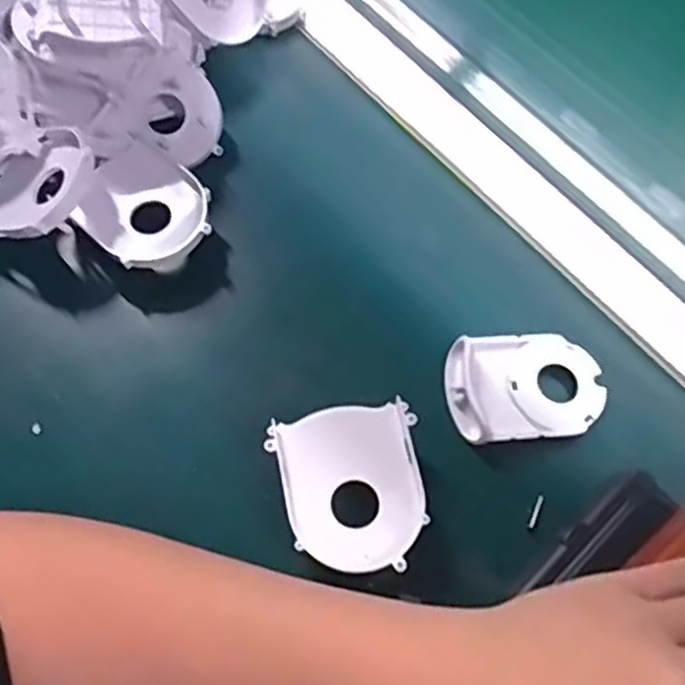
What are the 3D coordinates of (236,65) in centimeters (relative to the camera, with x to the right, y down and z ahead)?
(-6.9, -18.0, 46.3)

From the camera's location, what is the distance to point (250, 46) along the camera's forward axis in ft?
1.543

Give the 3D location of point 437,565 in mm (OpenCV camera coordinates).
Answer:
(47, 110, 350)

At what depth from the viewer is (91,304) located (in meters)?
0.411

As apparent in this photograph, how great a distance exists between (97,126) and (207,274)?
109 mm

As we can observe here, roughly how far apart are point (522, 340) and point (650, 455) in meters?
0.089

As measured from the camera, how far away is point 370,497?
13.72 inches

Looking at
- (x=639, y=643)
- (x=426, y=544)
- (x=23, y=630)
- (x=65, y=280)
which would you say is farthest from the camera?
(x=65, y=280)

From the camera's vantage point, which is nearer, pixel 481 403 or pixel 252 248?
pixel 481 403

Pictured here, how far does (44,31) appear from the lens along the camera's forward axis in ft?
1.206

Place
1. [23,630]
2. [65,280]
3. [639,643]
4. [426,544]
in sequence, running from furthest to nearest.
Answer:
[65,280]
[426,544]
[23,630]
[639,643]

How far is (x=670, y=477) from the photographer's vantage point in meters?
0.367

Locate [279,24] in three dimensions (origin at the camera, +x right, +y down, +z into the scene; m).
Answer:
(-0.042, -0.213, 0.477)

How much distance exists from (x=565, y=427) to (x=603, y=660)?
0.148 meters

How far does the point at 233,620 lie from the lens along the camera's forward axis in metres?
0.291

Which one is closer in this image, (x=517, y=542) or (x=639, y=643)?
(x=639, y=643)

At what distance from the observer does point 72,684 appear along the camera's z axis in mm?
285

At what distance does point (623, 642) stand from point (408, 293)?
0.227 meters

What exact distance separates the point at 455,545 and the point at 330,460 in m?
0.076

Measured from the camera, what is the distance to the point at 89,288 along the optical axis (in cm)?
41.4

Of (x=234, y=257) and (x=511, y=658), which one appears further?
(x=234, y=257)

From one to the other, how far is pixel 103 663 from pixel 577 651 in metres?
0.184

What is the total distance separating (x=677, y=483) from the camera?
36.5 cm
